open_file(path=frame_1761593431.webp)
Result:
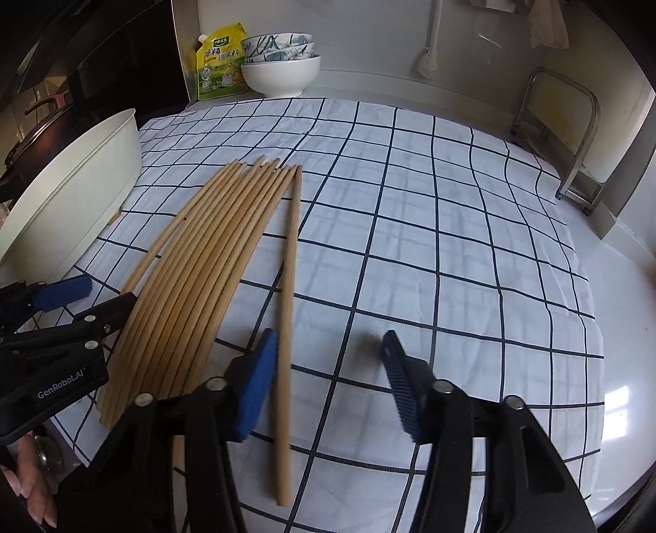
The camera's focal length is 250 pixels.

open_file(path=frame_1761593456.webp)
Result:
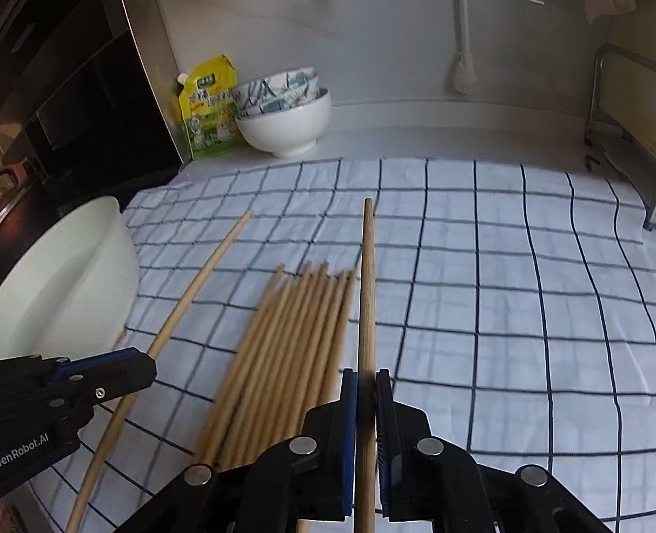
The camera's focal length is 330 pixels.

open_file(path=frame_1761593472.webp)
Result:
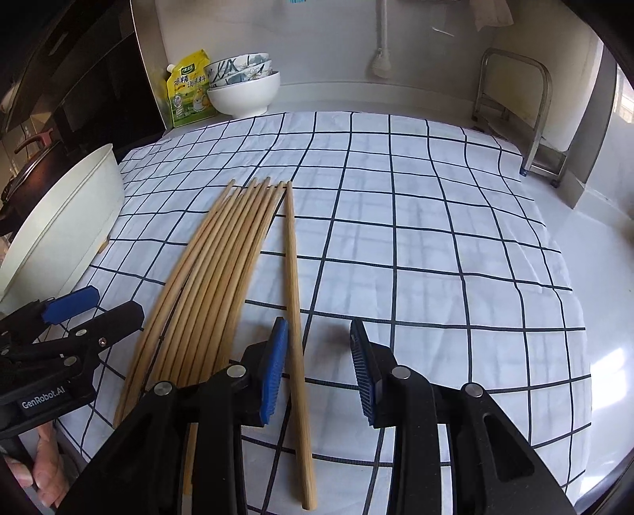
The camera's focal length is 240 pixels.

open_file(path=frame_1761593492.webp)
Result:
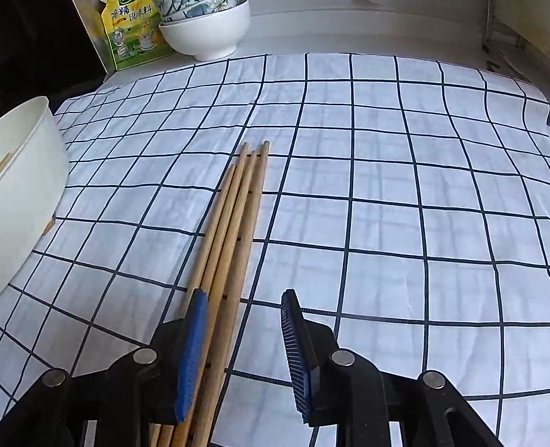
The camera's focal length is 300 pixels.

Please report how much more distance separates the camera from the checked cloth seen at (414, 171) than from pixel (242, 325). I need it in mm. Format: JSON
{"estimate_mm": 50}

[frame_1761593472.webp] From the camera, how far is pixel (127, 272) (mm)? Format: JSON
{"estimate_mm": 167}

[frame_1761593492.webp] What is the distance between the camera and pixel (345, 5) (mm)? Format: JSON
{"estimate_mm": 369}

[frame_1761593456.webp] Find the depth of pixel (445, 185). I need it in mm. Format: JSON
{"estimate_mm": 294}

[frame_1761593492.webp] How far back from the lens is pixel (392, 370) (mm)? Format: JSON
{"estimate_mm": 123}

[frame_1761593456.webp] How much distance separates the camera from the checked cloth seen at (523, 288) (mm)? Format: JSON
{"estimate_mm": 205}

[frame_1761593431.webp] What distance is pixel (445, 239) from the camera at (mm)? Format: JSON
{"estimate_mm": 165}

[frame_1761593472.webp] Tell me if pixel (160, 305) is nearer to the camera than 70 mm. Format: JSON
{"estimate": false}

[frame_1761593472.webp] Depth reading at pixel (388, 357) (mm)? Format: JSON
{"estimate_mm": 88}

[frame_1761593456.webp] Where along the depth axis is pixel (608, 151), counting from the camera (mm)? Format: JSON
{"estimate_mm": 293}

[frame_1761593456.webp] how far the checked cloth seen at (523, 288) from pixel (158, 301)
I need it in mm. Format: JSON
{"estimate_mm": 311}

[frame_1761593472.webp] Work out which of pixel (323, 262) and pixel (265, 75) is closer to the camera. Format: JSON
{"estimate": "pixel (323, 262)"}

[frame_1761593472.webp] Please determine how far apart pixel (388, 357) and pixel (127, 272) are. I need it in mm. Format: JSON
{"estimate_mm": 213}

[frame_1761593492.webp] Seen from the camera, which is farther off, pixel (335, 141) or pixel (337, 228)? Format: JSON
{"estimate": "pixel (335, 141)"}

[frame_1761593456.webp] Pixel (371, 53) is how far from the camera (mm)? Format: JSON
{"estimate_mm": 405}

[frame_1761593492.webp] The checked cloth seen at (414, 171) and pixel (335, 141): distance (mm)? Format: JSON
{"estimate_mm": 66}

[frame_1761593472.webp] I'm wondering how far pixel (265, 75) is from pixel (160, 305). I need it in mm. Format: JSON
{"estimate_mm": 383}

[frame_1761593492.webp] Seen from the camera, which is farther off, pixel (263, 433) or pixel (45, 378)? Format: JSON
{"estimate": "pixel (263, 433)"}

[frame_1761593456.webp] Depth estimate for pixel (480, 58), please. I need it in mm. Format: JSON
{"estimate_mm": 355}

